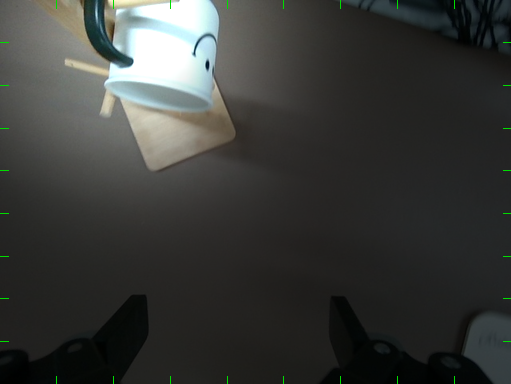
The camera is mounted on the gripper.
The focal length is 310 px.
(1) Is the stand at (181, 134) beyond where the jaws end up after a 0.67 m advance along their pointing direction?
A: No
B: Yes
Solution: A
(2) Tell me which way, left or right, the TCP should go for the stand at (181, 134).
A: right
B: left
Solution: B
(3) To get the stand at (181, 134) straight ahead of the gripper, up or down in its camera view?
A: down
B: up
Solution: B
